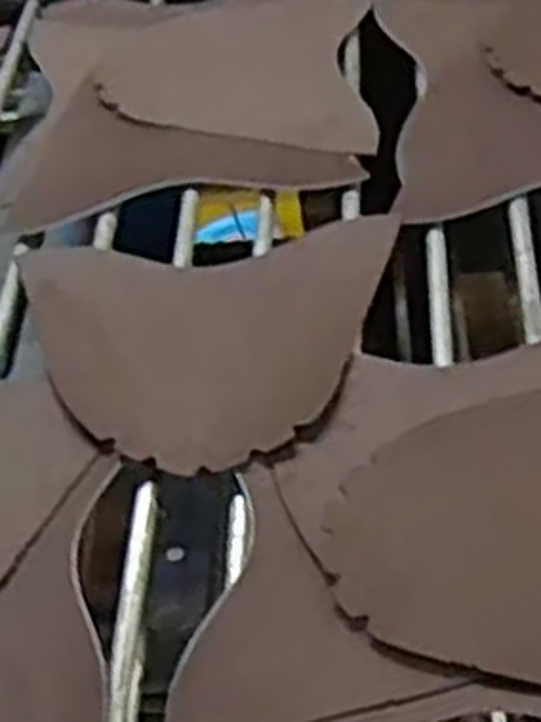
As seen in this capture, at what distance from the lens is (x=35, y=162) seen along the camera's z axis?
0.929 metres

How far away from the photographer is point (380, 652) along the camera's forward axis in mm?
576

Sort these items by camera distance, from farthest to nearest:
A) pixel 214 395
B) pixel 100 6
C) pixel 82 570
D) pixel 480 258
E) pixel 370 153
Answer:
pixel 100 6, pixel 370 153, pixel 480 258, pixel 214 395, pixel 82 570

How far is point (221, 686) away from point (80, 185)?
450 mm

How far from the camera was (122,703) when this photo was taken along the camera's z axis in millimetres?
574

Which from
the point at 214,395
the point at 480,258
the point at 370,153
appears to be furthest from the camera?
the point at 370,153

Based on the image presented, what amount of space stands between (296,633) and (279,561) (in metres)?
0.046

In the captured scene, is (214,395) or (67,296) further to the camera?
(67,296)

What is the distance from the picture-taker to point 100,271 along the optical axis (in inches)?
32.69

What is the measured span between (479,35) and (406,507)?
0.475 metres

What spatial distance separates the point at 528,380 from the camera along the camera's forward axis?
701 mm

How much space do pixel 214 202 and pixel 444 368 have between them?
0.241m

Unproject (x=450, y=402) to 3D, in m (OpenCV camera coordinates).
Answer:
(0.105, 0.024, 0.696)

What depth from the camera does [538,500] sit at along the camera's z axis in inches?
25.97

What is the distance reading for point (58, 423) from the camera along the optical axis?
70.9cm

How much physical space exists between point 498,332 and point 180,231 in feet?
0.803

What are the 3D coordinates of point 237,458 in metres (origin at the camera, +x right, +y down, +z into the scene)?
(-0.019, 0.055, 0.677)

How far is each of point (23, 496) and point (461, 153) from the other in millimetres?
407

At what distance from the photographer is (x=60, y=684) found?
584 millimetres

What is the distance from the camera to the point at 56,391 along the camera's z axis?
0.729 m

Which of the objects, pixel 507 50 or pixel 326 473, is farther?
pixel 507 50

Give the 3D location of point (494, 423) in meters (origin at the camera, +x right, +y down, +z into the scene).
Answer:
(0.128, 0.036, 0.683)

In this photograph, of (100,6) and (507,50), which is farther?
(100,6)
